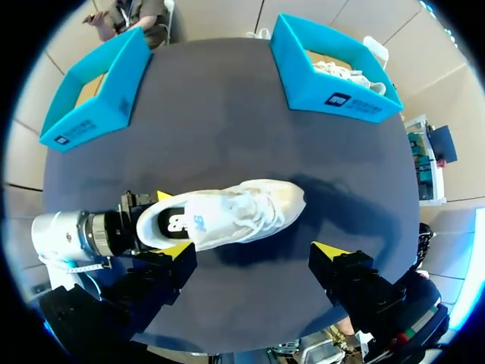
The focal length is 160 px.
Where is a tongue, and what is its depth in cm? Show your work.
Pixel: (211, 214)
Edge pixels: (187, 224), (255, 212)
Apparent size = √((255 − 187)² + (224 − 212)²) = 69 px
Real size ≈ 9.5 cm
Distance = focal length × real size / apparent size = 160 × 9.5 / 69 = 22.0 cm
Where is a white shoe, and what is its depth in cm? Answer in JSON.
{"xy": [250, 211], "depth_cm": 22.2}
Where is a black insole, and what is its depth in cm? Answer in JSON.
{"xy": [170, 219], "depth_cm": 24.9}
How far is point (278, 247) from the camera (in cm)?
31.6
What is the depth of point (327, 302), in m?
0.319
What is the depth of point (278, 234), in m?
0.319
